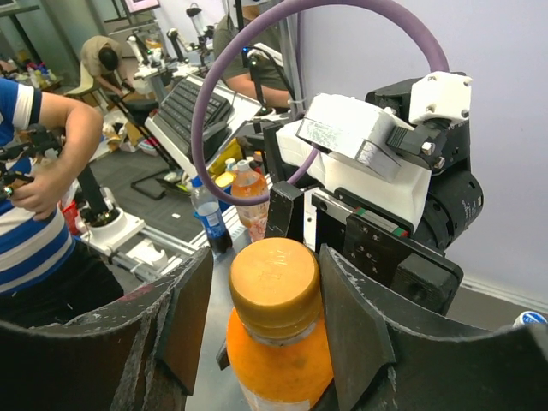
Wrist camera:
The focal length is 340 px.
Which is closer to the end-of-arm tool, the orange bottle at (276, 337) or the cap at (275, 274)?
the cap

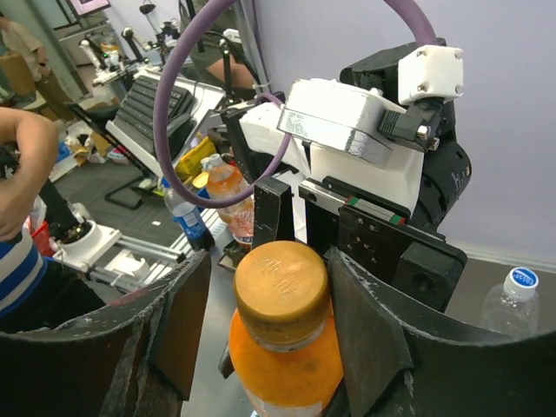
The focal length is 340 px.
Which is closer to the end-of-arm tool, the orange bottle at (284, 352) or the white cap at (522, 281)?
the orange bottle

